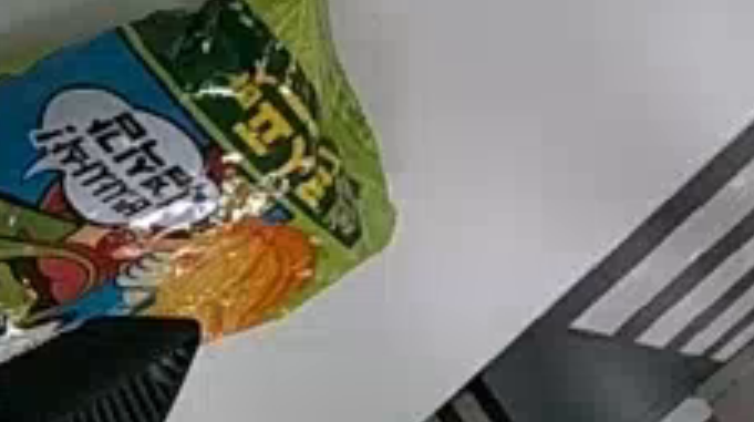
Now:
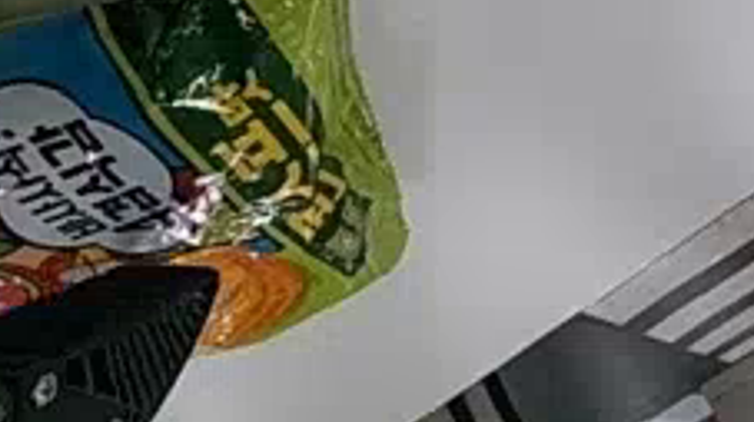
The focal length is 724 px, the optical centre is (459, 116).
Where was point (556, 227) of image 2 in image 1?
[529, 209]
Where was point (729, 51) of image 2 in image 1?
[657, 30]
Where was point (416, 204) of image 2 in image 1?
[398, 192]
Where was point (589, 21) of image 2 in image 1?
[532, 12]
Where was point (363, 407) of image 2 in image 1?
[372, 407]
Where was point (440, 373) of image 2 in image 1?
[435, 374]
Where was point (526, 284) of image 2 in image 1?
[509, 268]
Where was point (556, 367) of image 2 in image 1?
[552, 386]
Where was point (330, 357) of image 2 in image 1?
[337, 355]
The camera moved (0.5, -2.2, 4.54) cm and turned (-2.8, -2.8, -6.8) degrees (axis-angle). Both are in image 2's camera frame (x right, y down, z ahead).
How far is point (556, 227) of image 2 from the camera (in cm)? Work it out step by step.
Match in image 1: (529, 209)
Lens distortion: small
Corrected for the turn = (529, 209) rotated by (2.8, 2.8, 6.8) degrees = (555, 183)
Disparity in y = 183 - 227 = -44 px
Pixels from centre = 183 - 116 = 67 px
Depth = (focal length * move down - pixels from centre * move ahead) / disparity = (724 * (-2.2) - 67 * 4.54) / (-44) = (-1592.8 - 304.18) / (-44) = -1896.98 / (-44) = 43.1 cm
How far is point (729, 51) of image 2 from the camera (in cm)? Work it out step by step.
Match in image 1: (657, 30)
Lens distortion: small
Corrected for the turn = (657, 30) rotated by (2.8, 2.8, 6.8) degrees = (708, 19)
Disparity in y = 19 - 51 = -32 px
Pixels from centre = 19 - 116 = -97 px
Depth = (focal length * move down - pixels from centre * move ahead) / disparity = (724 * (-2.2) - (-97) * 4.54) / (-32) = (-1592.8 - (-440.38)) / (-32) = -1152.42 / (-32) = 36.0 cm
